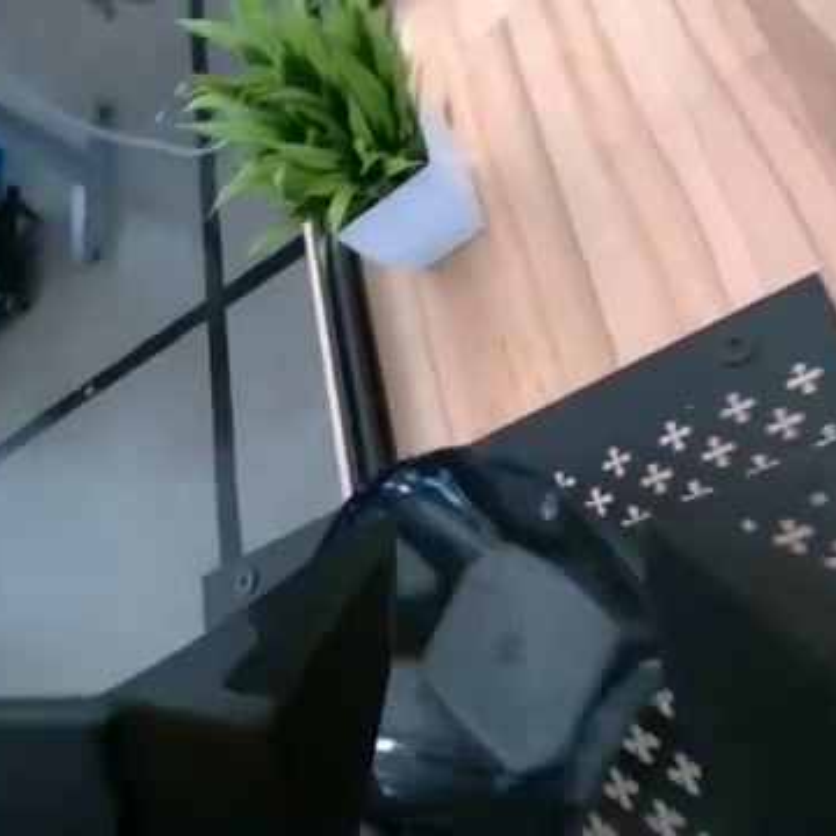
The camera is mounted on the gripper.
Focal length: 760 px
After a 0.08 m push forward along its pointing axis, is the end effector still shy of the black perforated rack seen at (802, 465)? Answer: no
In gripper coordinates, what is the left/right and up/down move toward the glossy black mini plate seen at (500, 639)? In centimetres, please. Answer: left by 0.2 cm; down by 4.1 cm
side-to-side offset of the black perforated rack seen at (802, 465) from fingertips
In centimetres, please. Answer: right by 6.3 cm
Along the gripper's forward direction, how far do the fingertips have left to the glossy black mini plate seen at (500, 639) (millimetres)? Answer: around 36 mm
